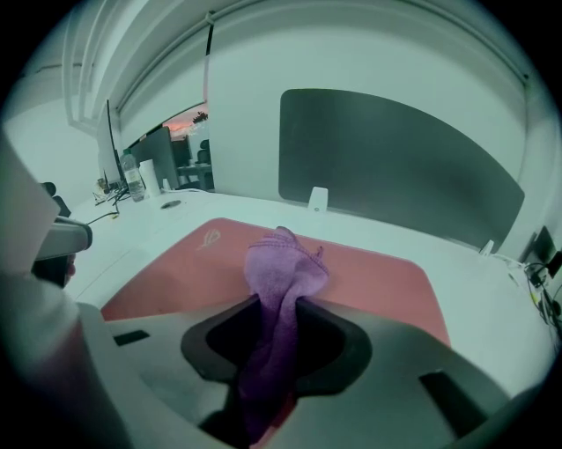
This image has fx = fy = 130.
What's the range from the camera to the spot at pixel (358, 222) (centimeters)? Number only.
26

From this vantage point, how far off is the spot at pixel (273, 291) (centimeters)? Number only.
9

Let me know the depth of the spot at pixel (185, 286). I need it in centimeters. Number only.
13

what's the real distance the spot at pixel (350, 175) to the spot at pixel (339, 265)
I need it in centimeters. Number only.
18

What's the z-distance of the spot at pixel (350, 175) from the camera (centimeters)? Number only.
24

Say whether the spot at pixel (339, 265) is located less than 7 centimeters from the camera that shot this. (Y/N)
N

